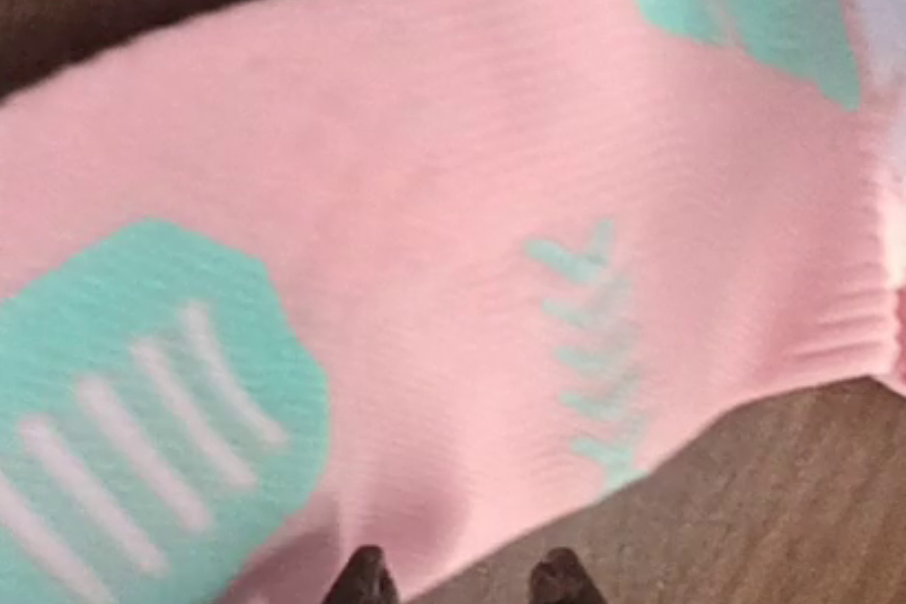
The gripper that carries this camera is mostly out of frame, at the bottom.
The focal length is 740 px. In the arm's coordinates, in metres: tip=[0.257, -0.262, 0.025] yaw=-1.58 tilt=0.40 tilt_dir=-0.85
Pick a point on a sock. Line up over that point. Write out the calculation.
Sock: pixel (395, 261)
Going straight down, the gripper lands at: (439, 535)
Gap right in the image ≈ -0.005 m
Gap up in the image ≈ 0.043 m
Image right, in the arm's axes = (cos(yaw), sin(yaw)) = (cos(-1.58), sin(-1.58)) = (-0.009, -1.000)
Image up, in the arm's axes = (-sin(yaw), cos(yaw)) = (1.000, -0.009)
Move = gap right · image right + gap up · image up = -0.005 · (-0.009, -1.000) + 0.043 · (1.000, -0.009) = (0.043, 0.005) m
Target = tip + move = (0.257, -0.262) + (0.043, 0.005) = (0.300, -0.257) m
Distance to move = √(0.043² + 0.005²) = 0.043 m
Lined up to begin with (within 0.02 m)? 0.043 ≥ 0.02, so no
